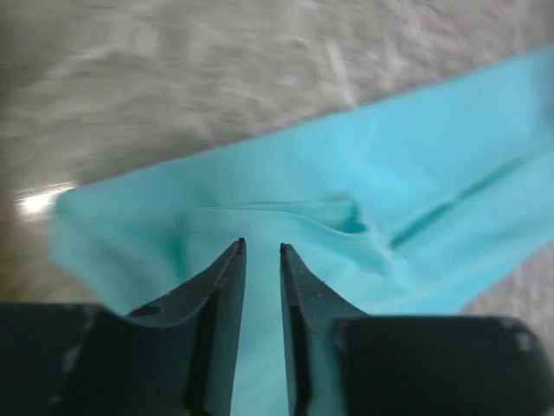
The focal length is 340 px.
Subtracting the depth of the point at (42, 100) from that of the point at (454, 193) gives 0.15 m.
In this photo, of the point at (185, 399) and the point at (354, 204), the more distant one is the point at (354, 204).
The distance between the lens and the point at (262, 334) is 0.24 m.
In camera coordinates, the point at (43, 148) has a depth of 0.19 m.
